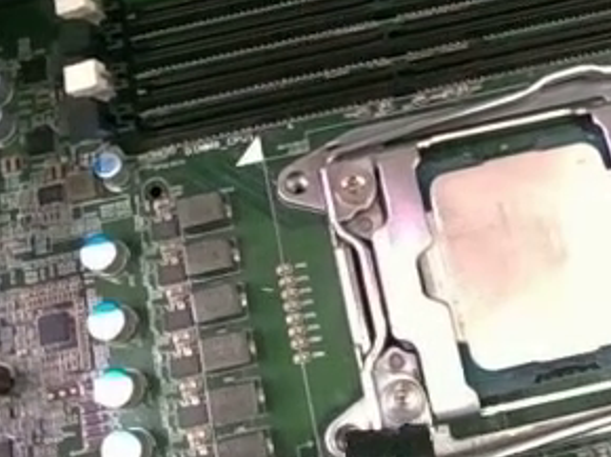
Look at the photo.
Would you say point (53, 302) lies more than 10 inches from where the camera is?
Nope.

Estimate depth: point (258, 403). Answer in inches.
7.0 inches.

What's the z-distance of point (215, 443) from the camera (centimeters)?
17.4 centimeters.

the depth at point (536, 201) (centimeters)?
17.7 centimeters.

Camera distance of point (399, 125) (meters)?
0.189 meters.

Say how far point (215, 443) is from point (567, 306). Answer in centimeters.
7.6 centimeters.

